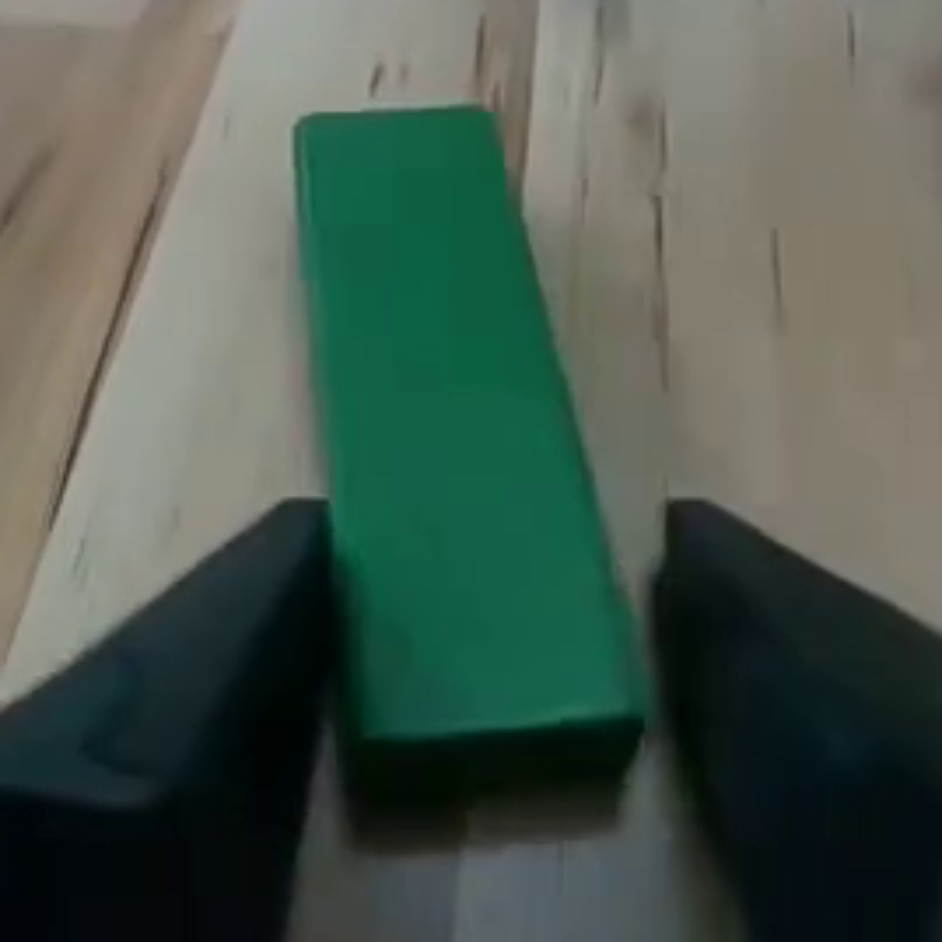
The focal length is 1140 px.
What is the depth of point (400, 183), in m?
0.13
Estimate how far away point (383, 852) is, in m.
0.10
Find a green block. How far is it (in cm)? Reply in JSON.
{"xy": [488, 705], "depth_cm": 9.0}
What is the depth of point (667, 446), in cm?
12.2
